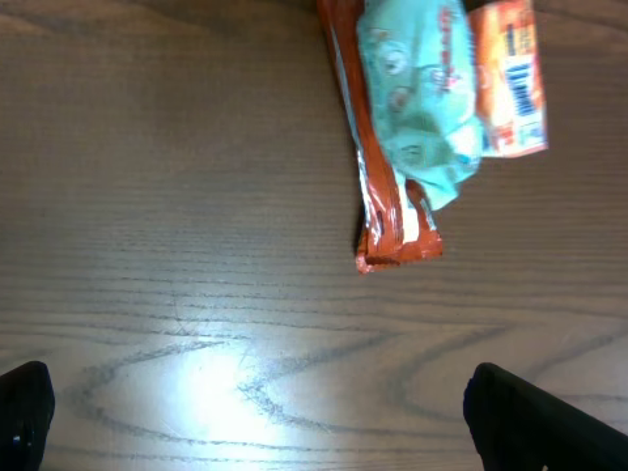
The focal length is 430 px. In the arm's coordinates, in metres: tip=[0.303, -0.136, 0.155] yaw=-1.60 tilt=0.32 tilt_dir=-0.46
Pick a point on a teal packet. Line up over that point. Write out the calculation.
Teal packet: at (415, 34)
Going straight down, the gripper lands at: (218, 246)
Gap right in the image ≈ 0.091 m
Gap up in the image ≈ 0.110 m
Image right, in the arm's axes = (cos(yaw), sin(yaw)) = (cos(-1.60), sin(-1.60)) = (-0.029, -1.000)
Image up, in the arm's axes = (-sin(yaw), cos(yaw)) = (1.000, -0.029)
Move = gap right · image right + gap up · image up = 0.091 · (-0.029, -1.000) + 0.110 · (1.000, -0.029) = (0.107, -0.094) m
Goal = tip + move = (0.303, -0.136) + (0.107, -0.094) = (0.410, -0.230) m
Distance to move = √(0.107² + (-0.094)²) = 0.142 m
Lined up before the move (within 0.02 m)? 0.142 ≥ 0.02, so no
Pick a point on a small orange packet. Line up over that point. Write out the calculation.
Small orange packet: at (401, 240)
Going straight down, the gripper lands at: (218, 246)
Gap right in the image ≈ 0.105 m
Gap up in the image ≈ 0.006 m
Image right, in the arm's axes = (cos(yaw), sin(yaw)) = (cos(-1.60), sin(-1.60)) = (-0.029, -1.000)
Image up, in the arm's axes = (-sin(yaw), cos(yaw)) = (1.000, -0.029)
Move = gap right · image right + gap up · image up = 0.105 · (-0.029, -1.000) + 0.006 · (1.000, -0.029) = (0.003, -0.105) m
Goal = tip + move = (0.303, -0.136) + (0.003, -0.105) = (0.306, -0.241) m
Distance to move = √(0.003² + (-0.105)²) = 0.105 m
Lined up before the move (within 0.02 m)? 0.105 ≥ 0.02, so no
